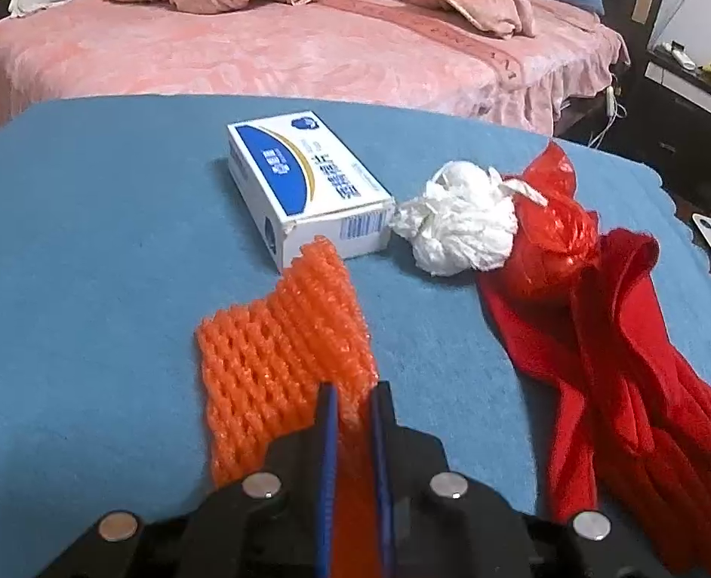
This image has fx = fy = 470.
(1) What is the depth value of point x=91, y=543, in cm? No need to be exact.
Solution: I'd say 6 cm.
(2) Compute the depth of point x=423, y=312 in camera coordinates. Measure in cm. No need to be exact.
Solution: That's 21 cm.
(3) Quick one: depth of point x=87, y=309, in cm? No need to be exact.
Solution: The camera is 18 cm from point x=87, y=309.
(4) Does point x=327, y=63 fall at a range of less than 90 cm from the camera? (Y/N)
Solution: Y.
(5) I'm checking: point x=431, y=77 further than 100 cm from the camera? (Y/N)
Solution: N.
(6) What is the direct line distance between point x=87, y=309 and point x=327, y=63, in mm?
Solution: The distance is about 512 mm.
